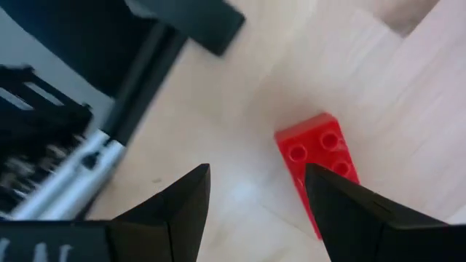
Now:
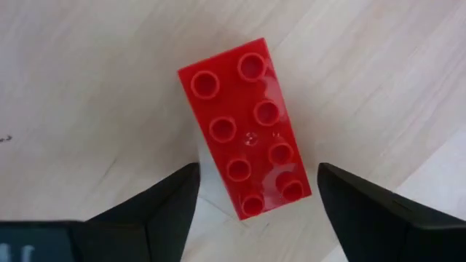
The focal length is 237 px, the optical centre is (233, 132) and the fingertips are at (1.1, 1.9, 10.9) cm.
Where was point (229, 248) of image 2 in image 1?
[306, 257]
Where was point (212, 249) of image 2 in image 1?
[295, 256]
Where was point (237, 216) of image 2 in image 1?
[316, 236]
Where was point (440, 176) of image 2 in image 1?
out of view
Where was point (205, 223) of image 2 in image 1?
[290, 238]
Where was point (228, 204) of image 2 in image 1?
[308, 226]
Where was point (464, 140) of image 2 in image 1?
out of view
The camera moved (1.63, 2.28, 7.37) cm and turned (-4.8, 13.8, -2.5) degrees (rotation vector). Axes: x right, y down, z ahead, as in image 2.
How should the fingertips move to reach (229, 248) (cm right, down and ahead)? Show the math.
Match in image 1: (306, 257)
Lens distortion: small
With the camera's turn undone = (306, 257) rotated by (4.8, -13.8, 2.5) degrees = (241, 230)
Shift in y = 230 − 248 = -18 px
Pixels from centre = 230 − 132 = 98 px
Depth = (focal length × move down − pixels from centre × move ahead) ÷ shift = (237 × 2.28 − 98 × 7.37) ÷ (-18) = (540.36 − 722.26) ÷ (-18) = -181.9 ÷ (-18) = 10.1 cm
Right of the camera = (x − centre x) × depth ÷ focal length = (229 − 233) × 10.1 ÷ 237 = -0.2 cm
Down from the camera = (y − centre y) × depth ÷ focal length = (248 − 132) × 10.1 ÷ 237 = 4.9 cm
From the fingertips = (right, down, depth) − fingertips = (-0.2, 4.9, 10.1) − (1.1, 1.9, 10.9) = (-1.3, 3.0, -0.8) cm
Between the fingers? no
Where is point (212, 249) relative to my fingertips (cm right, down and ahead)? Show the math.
Match in image 1: (295, 256)
Lens distortion: too large to triangulate
Depth ≈ 9.8 cm
Right of the camera = (x − centre x) × depth ÷ focal length = (212 − 233) × 9.8 ÷ 237 = -0.9 cm
Down from the camera = (y − centre y) × depth ÷ focal length = (249 − 132) × 9.8 ÷ 237 = 4.8 cm
From the fingertips = (right, down, depth) − fingertips = (-0.9, 4.8, 9.8) − (1.1, 1.9, 10.9) = (-2.0, 2.9, -1.1) cm
Between the fingers? no
